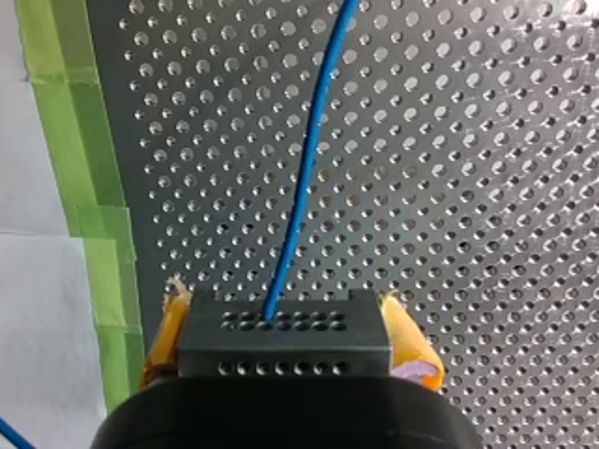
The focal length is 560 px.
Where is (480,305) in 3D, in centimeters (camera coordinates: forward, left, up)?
(44.3, -14.0, -6.3)

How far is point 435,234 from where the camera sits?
16.66 inches

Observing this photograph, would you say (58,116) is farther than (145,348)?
No

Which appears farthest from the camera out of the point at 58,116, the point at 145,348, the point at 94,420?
the point at 94,420

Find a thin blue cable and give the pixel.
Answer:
(306,184)

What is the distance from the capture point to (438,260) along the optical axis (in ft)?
1.413

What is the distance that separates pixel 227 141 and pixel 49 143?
0.134m

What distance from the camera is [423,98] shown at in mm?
387

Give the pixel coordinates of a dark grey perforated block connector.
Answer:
(285, 358)

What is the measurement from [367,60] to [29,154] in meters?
0.257

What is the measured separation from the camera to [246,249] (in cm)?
43.7

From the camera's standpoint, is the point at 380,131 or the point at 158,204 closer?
the point at 380,131

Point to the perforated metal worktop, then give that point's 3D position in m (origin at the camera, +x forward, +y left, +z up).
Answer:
(530, 188), at (0.406, -0.162, 0.025)

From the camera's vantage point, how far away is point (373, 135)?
0.398m

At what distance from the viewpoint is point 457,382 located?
1.543 ft

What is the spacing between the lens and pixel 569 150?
1.295ft

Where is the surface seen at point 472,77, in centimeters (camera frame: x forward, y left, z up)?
(38.0, -11.3, 9.6)

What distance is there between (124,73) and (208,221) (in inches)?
4.78

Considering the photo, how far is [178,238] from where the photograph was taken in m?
0.436

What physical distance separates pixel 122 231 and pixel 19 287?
4.44 inches
